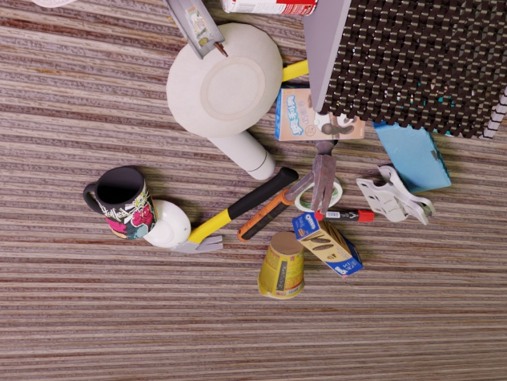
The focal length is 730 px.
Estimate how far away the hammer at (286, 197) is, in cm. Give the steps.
Edge pixels: (335, 139), (243, 241)
True span across the line of sight: about 24.7 cm
Apparent span = sqrt((335 - 243)^2 + (241 - 139)^2) = 137 px
Distance = focal length * true span / apparent span = 730 * 24.7 / 137 = 131.6 cm
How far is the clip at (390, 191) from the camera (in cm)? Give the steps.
Edge pixels: (356, 179), (428, 223)
True span across the line of sight: about 16.4 cm
Apparent span = sqrt((428 - 356)^2 + (223 - 179)^2) = 84 px
Distance = focal length * true span / apparent span = 730 * 16.4 / 84 = 142.5 cm
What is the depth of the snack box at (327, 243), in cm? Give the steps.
Edge pixels: (298, 215), (355, 271)
True span across the line of sight: about 16.5 cm
Apparent span = sqrt((355 - 298)^2 + (271 - 215)^2) = 80 px
Distance = focal length * true span / apparent span = 730 * 16.5 / 80 = 150.6 cm
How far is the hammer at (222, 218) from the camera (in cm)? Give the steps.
Edge pixels: (165, 246), (298, 176)
True span across the line of sight: about 27.2 cm
Apparent span = sqrt((298 - 165)^2 + (246 - 176)^2) = 150 px
Distance = focal length * true span / apparent span = 730 * 27.2 / 150 = 132.4 cm
